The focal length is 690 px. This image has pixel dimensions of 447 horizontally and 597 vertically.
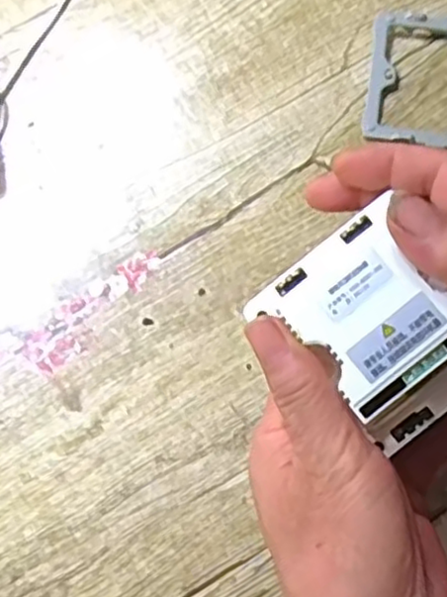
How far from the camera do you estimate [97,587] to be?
0.331m

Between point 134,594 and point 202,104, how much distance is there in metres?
0.263

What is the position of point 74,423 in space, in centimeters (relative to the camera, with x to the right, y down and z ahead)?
(-7.5, 6.3, 35.3)

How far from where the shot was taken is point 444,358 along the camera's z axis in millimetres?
254

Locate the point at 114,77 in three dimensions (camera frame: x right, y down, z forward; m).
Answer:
(-0.065, -0.132, 0.412)

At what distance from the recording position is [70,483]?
345 mm

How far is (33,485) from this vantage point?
34.7 centimetres

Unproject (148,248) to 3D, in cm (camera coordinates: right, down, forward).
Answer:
(-4.0, -2.7, 37.6)

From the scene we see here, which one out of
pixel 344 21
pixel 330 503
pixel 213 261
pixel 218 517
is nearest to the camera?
pixel 330 503

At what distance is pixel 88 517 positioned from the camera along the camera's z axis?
0.339 m

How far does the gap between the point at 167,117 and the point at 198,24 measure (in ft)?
0.218

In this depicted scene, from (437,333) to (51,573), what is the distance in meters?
0.214

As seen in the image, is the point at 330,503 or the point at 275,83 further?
the point at 275,83

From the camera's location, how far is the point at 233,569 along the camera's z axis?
328mm

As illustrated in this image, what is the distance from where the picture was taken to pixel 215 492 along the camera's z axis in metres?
0.337

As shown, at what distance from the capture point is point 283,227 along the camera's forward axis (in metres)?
0.374

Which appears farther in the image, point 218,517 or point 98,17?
point 98,17

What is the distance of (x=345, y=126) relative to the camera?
389 mm

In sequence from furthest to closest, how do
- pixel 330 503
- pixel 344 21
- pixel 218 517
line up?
pixel 344 21
pixel 218 517
pixel 330 503

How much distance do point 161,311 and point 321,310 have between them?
12.4cm

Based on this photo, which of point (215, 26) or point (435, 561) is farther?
point (215, 26)

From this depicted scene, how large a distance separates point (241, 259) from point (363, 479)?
0.159 metres

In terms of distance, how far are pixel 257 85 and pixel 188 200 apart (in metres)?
0.083
